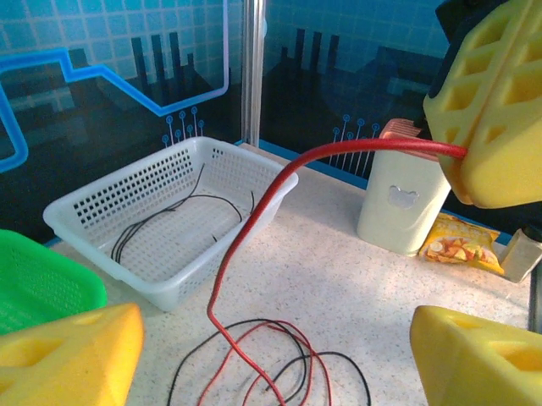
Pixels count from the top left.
(1) depth from camera for the spot at pixel (411,238)
A rough figure will do. Answer in a sentence.
Solution: From the viewpoint of this photo, the spot at pixel (411,238) is 574 millimeters away.
(2) Distance of the spot at pixel (121,104) from the lens? A rough figure will do. Answer in a sentence.
Solution: The spot at pixel (121,104) sits 612 millimeters from the camera.
(3) Distance from camera to the spot at pixel (43,271): does it exceed 830 millimeters?
Solution: No
(4) What's the depth of the spot at pixel (512,316) in this frame? A rough figure will do. Answer in a sentence.
Solution: The depth of the spot at pixel (512,316) is 505 millimeters.
(5) Report the depth value at the spot at pixel (47,328). A rough figure will do. Answer in a sentence.
Solution: Measured from the camera, the spot at pixel (47,328) is 74 millimeters away.
(6) For the log: distance between the spot at pixel (121,104) and the spot at pixel (512,316)? A rough figure will do. Answer in a sentence.
Solution: As the crow flies, the spot at pixel (121,104) to the spot at pixel (512,316) is 754 millimeters.
(7) Looking at this photo, is the spot at pixel (18,73) or the spot at pixel (142,204) farther from where the picture was taken? Answer in a sentence.
Solution: Of the spot at pixel (18,73) and the spot at pixel (142,204), the one farther from the camera is the spot at pixel (142,204).
